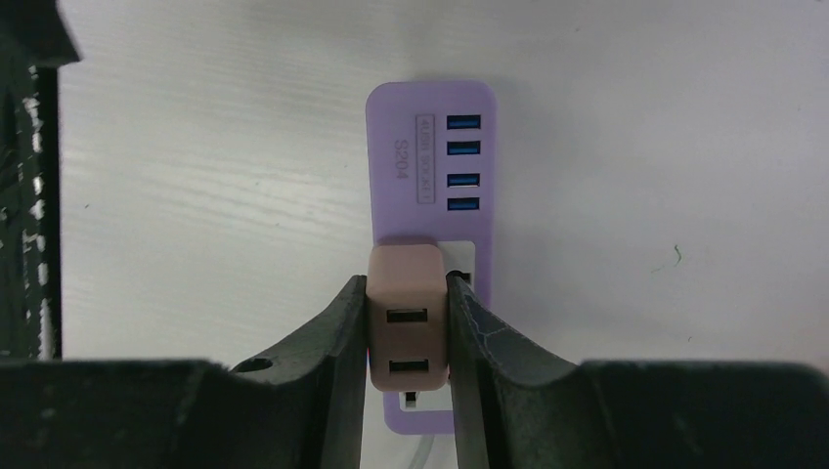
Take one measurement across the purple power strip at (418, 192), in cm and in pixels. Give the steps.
Physical span ≈ 4.7 cm
Edges: (370, 192), (493, 192)
Span in the image = 493 - 370 = 123 px
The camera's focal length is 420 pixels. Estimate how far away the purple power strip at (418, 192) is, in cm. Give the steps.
Distance from the camera = focal length · physical span / span in the image = 420 · 4.7 / 123 = 16.0 cm
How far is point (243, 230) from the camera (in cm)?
20.9
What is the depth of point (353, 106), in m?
0.194
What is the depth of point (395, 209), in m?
0.165
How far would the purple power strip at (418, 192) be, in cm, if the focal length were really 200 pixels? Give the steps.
Distance from the camera = focal length · physical span / span in the image = 200 · 4.7 / 123 = 7.6 cm
